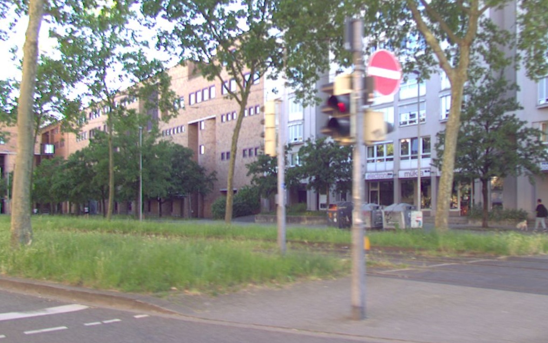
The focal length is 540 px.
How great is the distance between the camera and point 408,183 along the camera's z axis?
44.6m

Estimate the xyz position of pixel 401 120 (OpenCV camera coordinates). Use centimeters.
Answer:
(1005, -391, 4266)

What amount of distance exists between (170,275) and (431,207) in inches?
1320

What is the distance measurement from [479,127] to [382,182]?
16.8 metres

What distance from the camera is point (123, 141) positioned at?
52.2 metres

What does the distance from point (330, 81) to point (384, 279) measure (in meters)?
4.27

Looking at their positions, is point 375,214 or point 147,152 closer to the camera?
point 375,214

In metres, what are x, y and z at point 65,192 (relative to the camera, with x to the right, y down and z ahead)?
(-22.40, 2.23, 58.61)

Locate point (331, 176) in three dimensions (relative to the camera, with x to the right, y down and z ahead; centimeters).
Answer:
(421, 41, 3915)

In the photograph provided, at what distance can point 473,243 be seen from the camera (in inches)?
592

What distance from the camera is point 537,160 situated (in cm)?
3333

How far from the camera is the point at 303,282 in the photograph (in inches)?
373

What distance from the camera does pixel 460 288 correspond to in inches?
338

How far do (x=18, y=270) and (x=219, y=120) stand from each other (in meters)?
55.0

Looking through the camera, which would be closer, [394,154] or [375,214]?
[375,214]

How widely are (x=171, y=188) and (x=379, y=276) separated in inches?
1740

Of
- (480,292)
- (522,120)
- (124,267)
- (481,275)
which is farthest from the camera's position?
(522,120)

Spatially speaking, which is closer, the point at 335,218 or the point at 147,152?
the point at 335,218

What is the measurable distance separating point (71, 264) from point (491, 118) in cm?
2664

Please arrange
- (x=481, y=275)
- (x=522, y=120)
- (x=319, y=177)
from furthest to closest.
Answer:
1. (x=319, y=177)
2. (x=522, y=120)
3. (x=481, y=275)

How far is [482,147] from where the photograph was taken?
2921 centimetres

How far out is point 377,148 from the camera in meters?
44.1

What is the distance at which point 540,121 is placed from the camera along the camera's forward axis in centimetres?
3316
